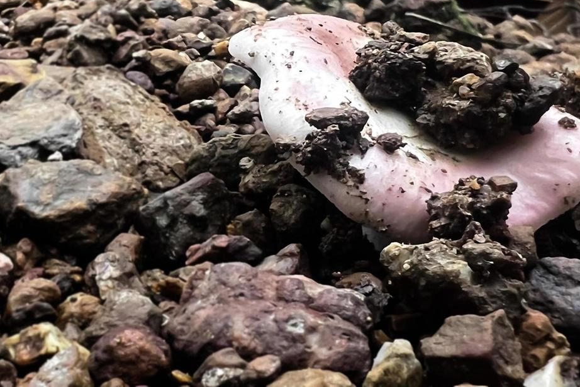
The distance between the lens and the clump of dirt at (453, 89) is 34.2 cm.
From the look of it, the mushroom at (417, 163) is 33.1 cm from the camera.
The estimated depth of the spot at pixel (2, 235) from the camera is 35.4 cm.
